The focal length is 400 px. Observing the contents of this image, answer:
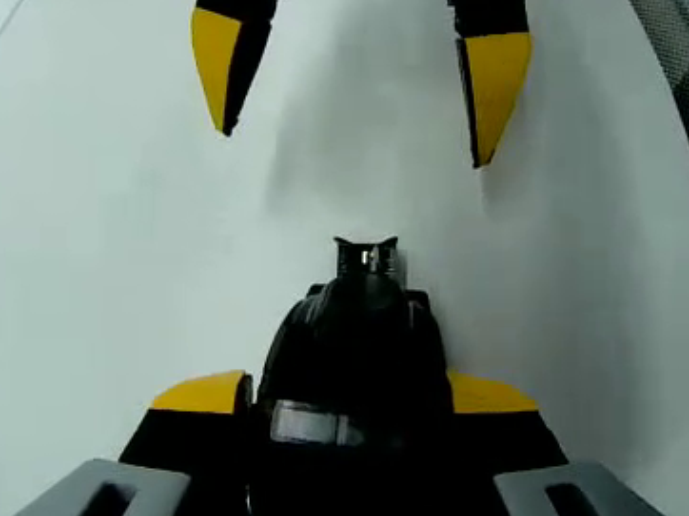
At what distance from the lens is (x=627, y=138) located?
0.177m

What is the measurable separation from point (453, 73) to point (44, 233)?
0.842ft

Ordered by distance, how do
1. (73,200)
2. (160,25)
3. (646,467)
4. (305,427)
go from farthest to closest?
(160,25), (73,200), (646,467), (305,427)

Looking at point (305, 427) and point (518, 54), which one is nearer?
point (305, 427)

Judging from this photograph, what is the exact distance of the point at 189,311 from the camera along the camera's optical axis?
0.176 meters

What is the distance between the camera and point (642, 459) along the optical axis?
141 millimetres

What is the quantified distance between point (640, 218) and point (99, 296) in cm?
28.3

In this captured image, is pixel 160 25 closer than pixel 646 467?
No

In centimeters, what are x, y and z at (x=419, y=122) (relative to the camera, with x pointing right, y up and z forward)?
(3.7, 6.7, 18.9)

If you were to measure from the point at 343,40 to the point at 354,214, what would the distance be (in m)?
0.106

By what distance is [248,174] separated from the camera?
0.190 meters

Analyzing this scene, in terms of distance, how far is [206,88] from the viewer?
0.136 meters

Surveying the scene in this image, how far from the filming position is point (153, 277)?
0.182 metres

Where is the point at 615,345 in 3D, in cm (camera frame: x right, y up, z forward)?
(12.6, -4.7, 15.6)

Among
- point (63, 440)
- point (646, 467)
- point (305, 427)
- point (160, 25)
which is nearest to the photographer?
point (305, 427)

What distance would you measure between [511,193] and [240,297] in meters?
0.134

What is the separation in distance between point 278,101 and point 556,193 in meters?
0.150

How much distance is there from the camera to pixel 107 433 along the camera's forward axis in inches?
6.47

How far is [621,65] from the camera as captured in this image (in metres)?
0.188

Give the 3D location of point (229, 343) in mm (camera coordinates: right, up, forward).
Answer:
(-51, -39, 172)

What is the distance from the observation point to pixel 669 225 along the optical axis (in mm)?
165

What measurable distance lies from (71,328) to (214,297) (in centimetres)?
9.0

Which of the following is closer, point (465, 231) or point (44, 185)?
point (465, 231)
